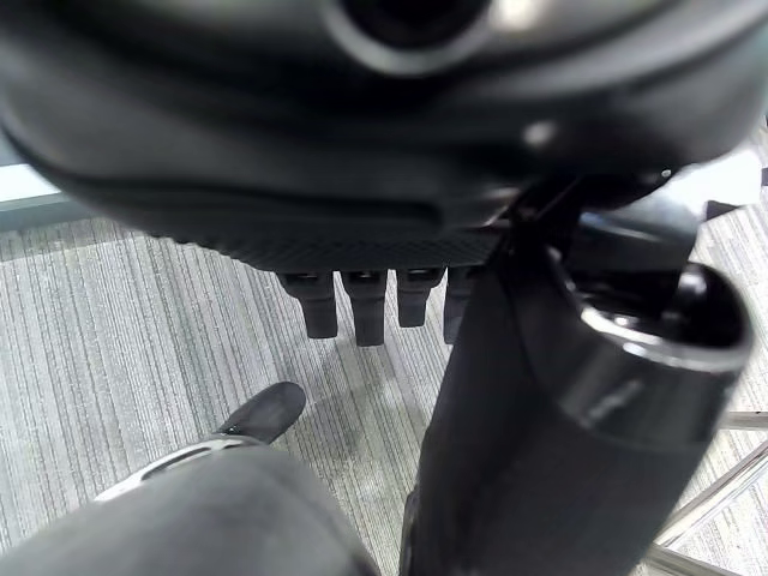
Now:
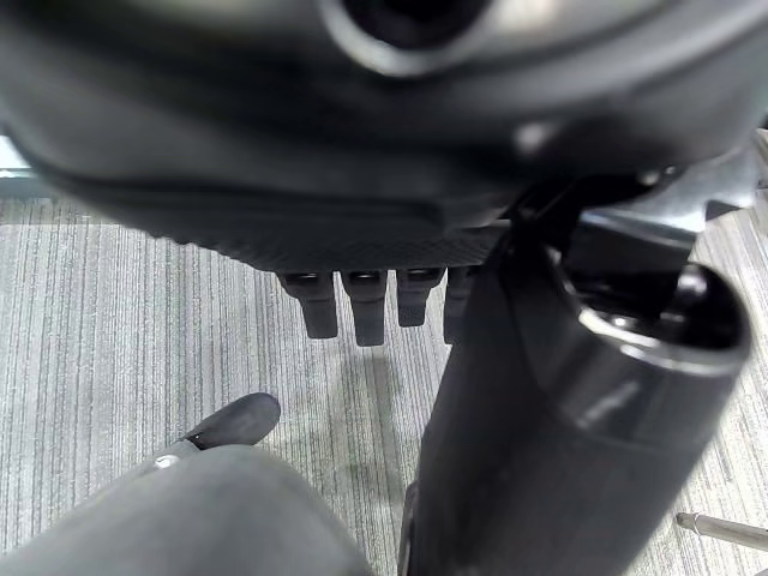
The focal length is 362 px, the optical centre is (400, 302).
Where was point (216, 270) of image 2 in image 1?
[208, 274]
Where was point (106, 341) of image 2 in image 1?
[115, 364]
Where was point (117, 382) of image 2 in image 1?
[138, 400]
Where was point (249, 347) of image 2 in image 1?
[259, 342]
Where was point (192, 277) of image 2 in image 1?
[185, 284]
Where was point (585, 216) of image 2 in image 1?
on the gripper
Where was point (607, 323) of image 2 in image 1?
on the gripper
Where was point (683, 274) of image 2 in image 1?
on the gripper
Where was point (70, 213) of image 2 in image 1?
[42, 242]
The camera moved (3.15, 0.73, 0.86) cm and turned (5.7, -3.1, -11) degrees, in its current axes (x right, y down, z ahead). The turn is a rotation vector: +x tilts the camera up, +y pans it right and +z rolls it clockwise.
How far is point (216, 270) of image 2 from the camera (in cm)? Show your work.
In image 1: (208, 274)
Lens distortion: small
Corrected for the turn = (208, 274) rotated by (-5.7, 3.1, 11) degrees = (239, 277)
Parallax in x = 239 - 216 = 23 px
Pixels from centre = 239 - 400 = -161 px
Depth = (focal length × move right - pixels from centre × move ahead) / parallax = (362 × 3.15 - (-161) × 0.86) / 23 = (1140.3 - (-138.46)) / 23 = 1278.76 / 23 = 55.6 cm
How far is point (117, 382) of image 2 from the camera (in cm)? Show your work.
In image 1: (138, 400)
Lens distortion: small
Corrected for the turn = (138, 400) rotated by (-5.7, 3.1, 11) degrees = (144, 385)
Parallax in x = 144 - 117 = 27 px
Pixels from centre = 144 - 400 = -256 px
Depth = (focal length × move right - pixels from centre × move ahead) / parallax = (362 × 3.15 - (-256) × 0.86) / 27 = (1140.3 - (-220.16)) / 27 = 1360.46 / 27 = 50.4 cm
